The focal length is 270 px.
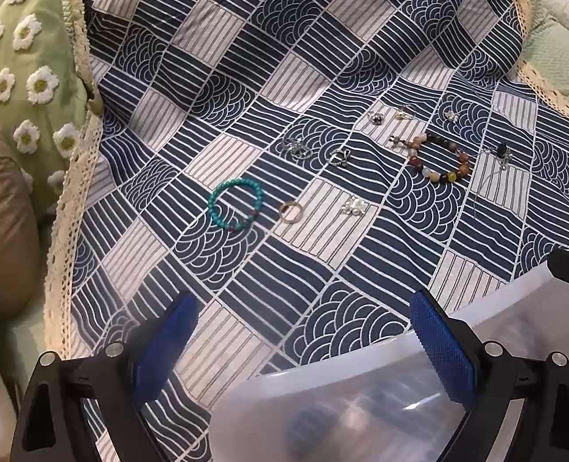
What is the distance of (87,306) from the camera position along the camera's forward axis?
0.783ft

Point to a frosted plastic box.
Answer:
(368, 423)

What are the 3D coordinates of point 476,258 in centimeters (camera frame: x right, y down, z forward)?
(16.7, 2.6, 19.4)

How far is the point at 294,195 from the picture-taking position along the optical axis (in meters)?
0.26

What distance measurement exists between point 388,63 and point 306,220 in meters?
0.26

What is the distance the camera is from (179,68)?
295mm

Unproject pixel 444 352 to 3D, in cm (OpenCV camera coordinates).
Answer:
(5.5, 4.3, 7.6)

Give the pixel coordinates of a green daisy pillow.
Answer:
(26, 55)

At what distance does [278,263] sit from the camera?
230 millimetres

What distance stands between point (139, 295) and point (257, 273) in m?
0.12

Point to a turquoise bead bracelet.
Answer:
[236,204]

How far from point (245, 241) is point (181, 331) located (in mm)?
152

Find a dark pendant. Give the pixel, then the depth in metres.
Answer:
(500, 153), 0.238 metres

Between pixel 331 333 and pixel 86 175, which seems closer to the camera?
pixel 331 333

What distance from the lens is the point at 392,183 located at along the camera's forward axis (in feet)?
0.81

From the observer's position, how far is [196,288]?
230mm

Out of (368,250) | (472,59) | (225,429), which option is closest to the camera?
(225,429)

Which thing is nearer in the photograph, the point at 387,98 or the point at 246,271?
the point at 246,271

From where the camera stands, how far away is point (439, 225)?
8.54 inches

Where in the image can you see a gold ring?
[290, 212]

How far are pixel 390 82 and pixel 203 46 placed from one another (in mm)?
262

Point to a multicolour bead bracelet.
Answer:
[439,162]

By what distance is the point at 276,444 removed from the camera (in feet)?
0.51
